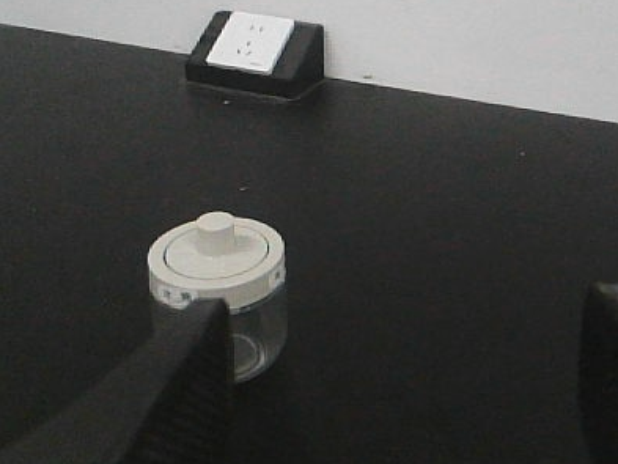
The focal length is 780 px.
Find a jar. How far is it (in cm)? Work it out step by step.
Location: (224, 257)
Edge pixels: (178, 226), (286, 339)
Span in pixels = √((286 - 178)² + (339 - 226)²) = 156 px
Physical span ≈ 9.8 cm
Depth = focal length · physical span / span in pixels = 780 · 9.8 / 156 = 49.0 cm
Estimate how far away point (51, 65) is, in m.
1.00
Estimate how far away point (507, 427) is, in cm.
46.2
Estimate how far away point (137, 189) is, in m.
0.71
